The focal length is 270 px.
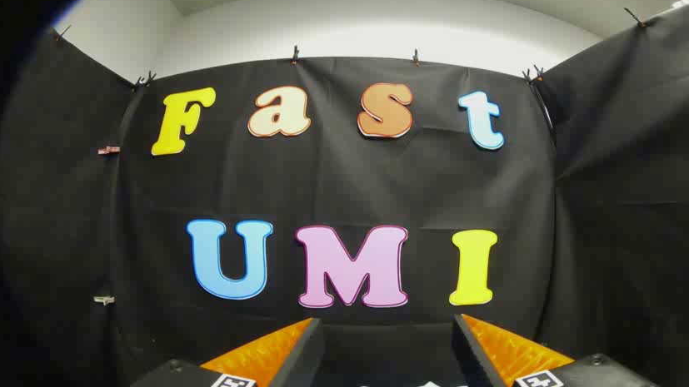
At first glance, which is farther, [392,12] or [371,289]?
[392,12]

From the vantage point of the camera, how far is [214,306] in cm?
80.2

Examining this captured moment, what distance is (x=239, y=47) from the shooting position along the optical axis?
1.165 m

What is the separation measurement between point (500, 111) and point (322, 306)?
109.5 cm

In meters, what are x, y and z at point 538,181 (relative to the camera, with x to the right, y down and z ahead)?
(0.738, -0.061, 0.858)

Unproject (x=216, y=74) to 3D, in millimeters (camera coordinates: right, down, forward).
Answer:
(-618, -626, 1054)

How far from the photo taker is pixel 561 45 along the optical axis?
1.078 m

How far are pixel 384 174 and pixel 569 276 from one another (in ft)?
2.584

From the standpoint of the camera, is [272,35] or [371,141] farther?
[272,35]

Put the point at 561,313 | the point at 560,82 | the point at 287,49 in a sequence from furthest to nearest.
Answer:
the point at 287,49 > the point at 560,82 > the point at 561,313

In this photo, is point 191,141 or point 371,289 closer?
point 371,289

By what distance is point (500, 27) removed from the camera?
3.758 ft

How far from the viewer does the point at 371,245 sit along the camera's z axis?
838mm

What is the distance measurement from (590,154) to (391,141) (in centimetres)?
74.6

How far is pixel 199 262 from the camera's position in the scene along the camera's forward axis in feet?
2.768

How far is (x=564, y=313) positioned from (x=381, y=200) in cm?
80.5

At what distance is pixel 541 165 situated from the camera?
0.880 m

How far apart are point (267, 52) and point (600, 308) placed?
70.96 inches

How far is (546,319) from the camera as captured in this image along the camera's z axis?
67.9cm

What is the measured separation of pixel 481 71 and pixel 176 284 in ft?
5.348

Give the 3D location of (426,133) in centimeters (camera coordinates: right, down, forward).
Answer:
(29.1, -25.2, 93.4)

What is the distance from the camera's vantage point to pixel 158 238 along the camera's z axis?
86.8 cm

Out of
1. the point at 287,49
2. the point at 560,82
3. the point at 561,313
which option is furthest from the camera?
the point at 287,49
